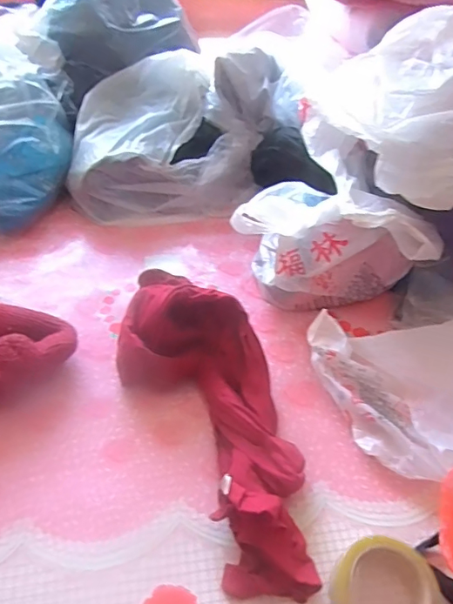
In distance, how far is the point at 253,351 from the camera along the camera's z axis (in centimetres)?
66.2

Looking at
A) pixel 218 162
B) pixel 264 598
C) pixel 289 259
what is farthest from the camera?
pixel 218 162

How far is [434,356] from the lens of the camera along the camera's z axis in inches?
26.34

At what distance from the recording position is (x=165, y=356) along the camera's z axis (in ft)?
2.081

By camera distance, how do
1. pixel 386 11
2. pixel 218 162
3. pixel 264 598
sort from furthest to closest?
1. pixel 386 11
2. pixel 218 162
3. pixel 264 598

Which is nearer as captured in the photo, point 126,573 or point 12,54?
point 126,573

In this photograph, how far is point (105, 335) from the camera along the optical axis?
720 millimetres

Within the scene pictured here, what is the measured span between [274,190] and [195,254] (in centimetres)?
18.8

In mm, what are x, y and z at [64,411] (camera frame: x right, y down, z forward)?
(-212, 143, 631)

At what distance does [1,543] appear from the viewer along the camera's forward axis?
0.517 meters

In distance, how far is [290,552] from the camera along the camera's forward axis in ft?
1.614

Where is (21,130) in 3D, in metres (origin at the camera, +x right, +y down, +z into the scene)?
(-0.373, -0.312, 0.880)

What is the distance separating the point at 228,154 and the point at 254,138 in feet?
0.247

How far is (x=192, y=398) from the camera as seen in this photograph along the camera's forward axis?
65.2 centimetres

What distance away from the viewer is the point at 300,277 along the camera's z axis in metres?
0.731

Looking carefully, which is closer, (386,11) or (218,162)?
(218,162)

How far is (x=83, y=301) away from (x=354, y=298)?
44.0cm

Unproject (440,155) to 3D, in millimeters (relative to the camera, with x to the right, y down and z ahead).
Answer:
(283, -194, 639)

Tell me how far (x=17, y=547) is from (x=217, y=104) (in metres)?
0.796

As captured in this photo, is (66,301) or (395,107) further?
(66,301)

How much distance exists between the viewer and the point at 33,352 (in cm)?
61.3

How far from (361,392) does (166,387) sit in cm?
26.4

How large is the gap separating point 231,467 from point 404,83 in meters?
0.580
